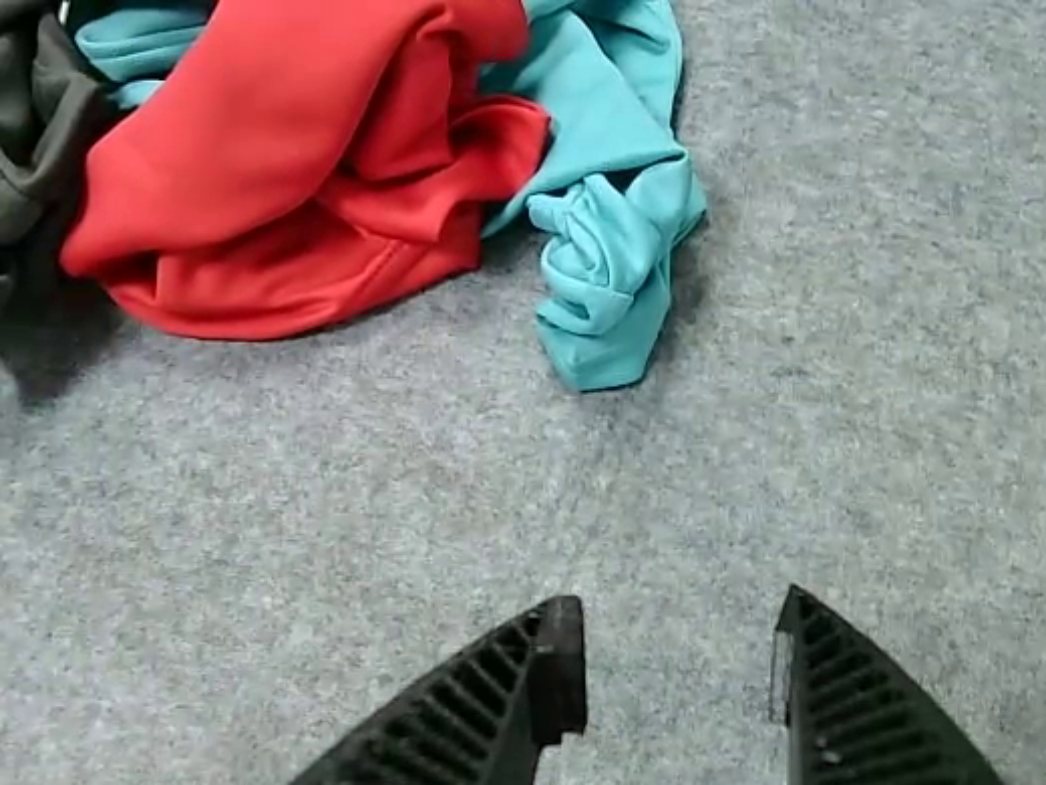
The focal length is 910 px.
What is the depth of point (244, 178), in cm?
30.5
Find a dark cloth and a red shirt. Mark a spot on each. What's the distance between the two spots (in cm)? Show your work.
Dark cloth: at (41, 99), depth ~ 32.0 cm
Red shirt: at (300, 162), depth ~ 30.6 cm
Offset in the image plane ~ 10.0 cm
Depth offset = 32.0 - 30.6 = 1.4 cm
Distance = sqrt(offset in the image plane**2 + depth offset**2) = sqrt(10.0**2 + 1.4**2) = 10.1 cm
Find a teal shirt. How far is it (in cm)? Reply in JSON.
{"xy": [602, 202], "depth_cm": 31.0}
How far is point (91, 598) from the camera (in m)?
0.309
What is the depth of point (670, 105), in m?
0.360
